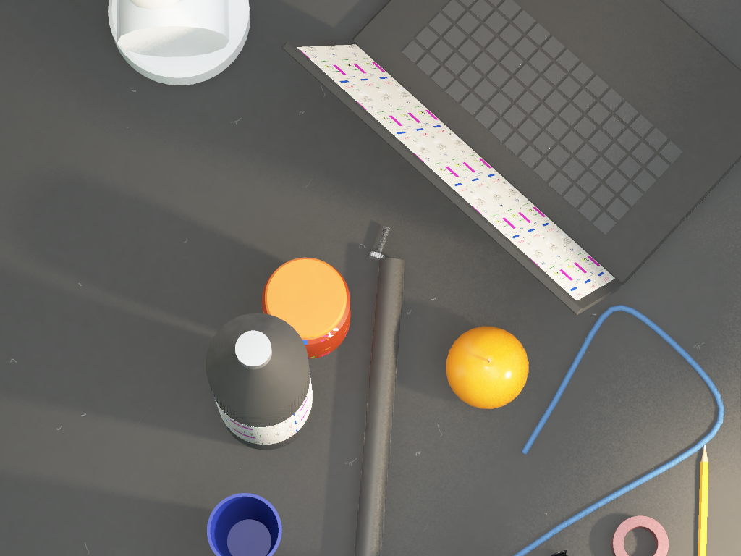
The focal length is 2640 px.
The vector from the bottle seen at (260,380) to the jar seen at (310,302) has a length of 0.7 ft.
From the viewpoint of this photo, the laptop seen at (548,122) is 8.3 ft away.
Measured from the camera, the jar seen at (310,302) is 7.8 ft away.
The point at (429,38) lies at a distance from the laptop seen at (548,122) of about 0.5 ft.
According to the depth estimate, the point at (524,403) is 8.1 ft from the camera.
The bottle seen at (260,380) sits 7.2 ft from the camera.
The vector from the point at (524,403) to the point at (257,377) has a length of 1.2 ft.
